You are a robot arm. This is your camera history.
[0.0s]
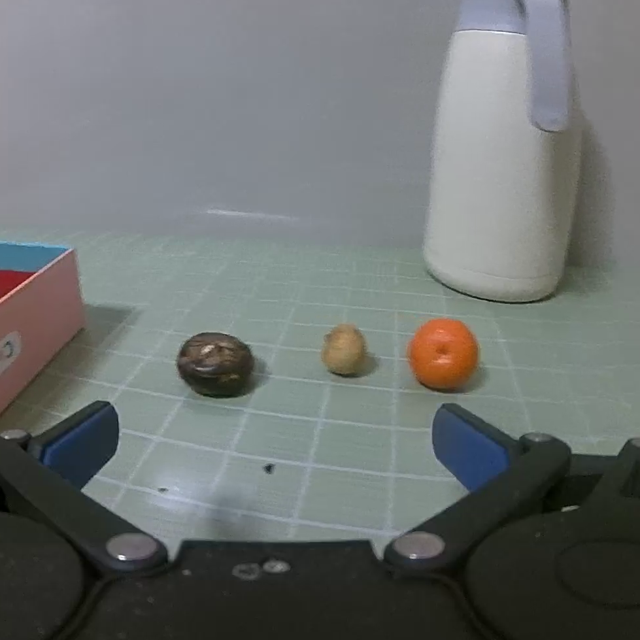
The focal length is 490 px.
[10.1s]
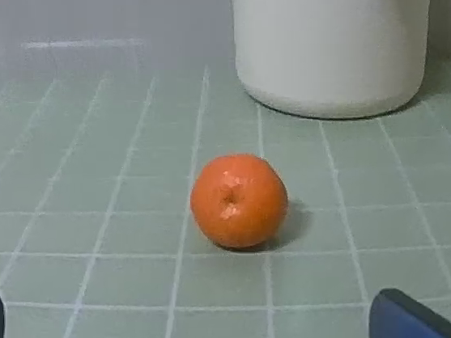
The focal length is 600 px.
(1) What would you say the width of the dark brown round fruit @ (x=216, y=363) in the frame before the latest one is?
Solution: 4.0 centimeters.
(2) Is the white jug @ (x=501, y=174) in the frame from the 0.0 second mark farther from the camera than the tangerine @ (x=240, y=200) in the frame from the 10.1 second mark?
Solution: Yes.
